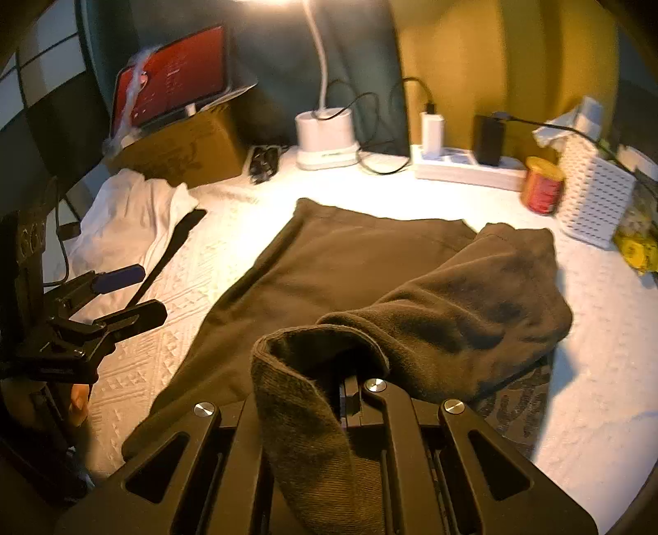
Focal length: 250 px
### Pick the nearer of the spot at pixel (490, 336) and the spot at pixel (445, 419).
The spot at pixel (445, 419)

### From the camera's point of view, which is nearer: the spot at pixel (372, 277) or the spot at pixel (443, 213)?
The spot at pixel (372, 277)

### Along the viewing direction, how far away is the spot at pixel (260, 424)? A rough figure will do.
61mm

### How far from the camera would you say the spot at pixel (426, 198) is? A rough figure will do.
286mm

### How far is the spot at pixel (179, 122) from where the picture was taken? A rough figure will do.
289mm

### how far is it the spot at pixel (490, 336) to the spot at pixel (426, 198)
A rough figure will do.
209mm

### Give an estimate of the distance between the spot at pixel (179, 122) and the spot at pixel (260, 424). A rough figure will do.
403mm

